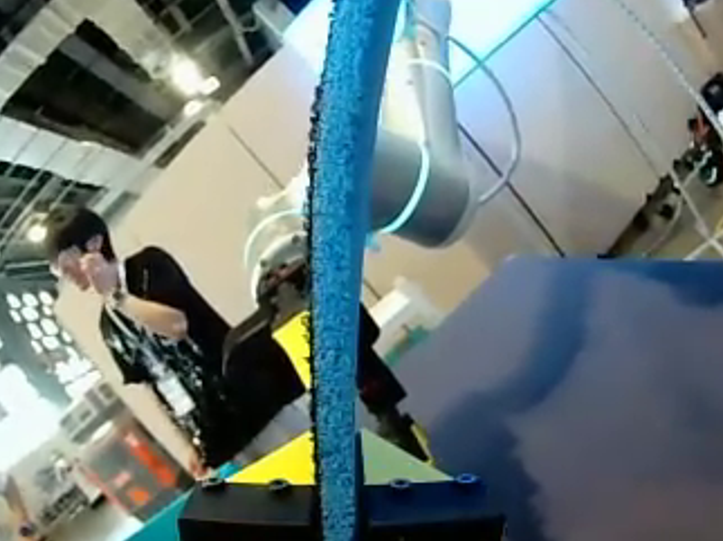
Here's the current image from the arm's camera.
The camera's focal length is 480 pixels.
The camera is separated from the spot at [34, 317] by 6.32 metres.
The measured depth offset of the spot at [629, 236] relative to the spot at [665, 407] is 1.93 metres.
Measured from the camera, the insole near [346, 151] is 0.06 metres away.
